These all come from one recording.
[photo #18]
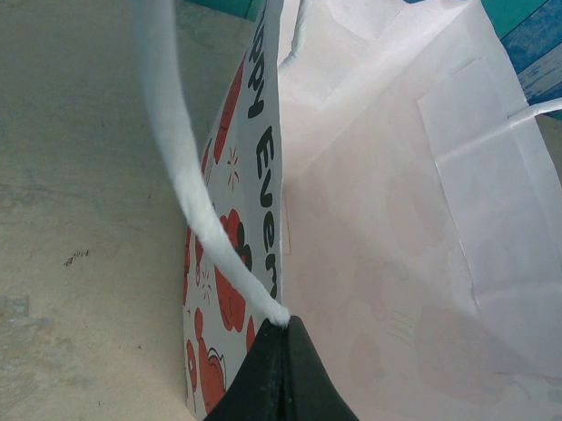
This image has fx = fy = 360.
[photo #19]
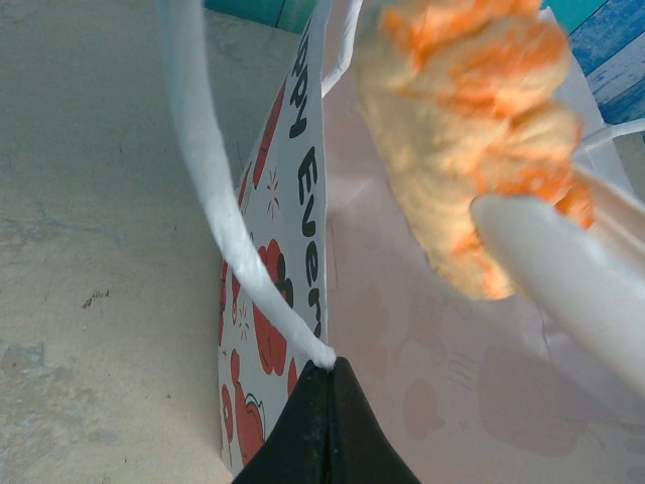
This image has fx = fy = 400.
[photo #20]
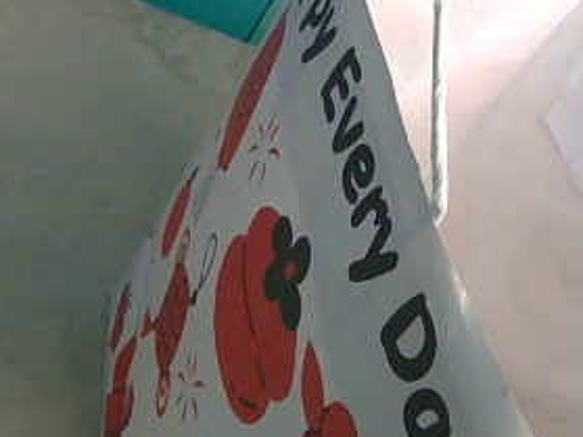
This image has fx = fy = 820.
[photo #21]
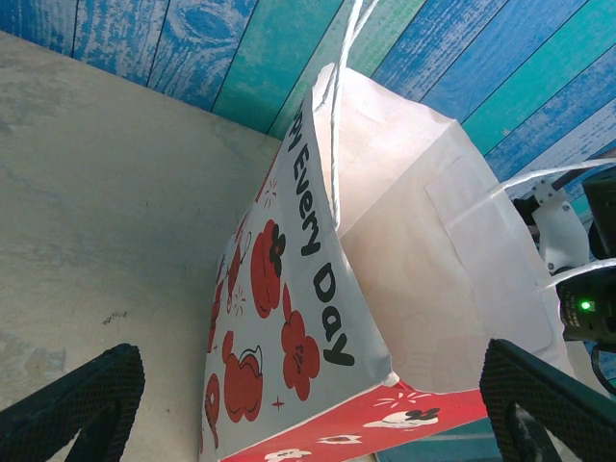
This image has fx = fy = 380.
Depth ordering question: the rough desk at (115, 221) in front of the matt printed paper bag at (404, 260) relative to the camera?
nope
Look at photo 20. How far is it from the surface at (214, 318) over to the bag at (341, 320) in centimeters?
7.3
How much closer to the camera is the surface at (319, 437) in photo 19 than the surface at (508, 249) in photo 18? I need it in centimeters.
10.3
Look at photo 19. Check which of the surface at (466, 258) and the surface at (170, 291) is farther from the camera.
surface at (170, 291)
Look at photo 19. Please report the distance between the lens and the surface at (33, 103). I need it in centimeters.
33.7
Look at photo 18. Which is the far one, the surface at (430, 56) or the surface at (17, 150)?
surface at (17, 150)
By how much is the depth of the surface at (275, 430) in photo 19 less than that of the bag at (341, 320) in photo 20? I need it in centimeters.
12.4
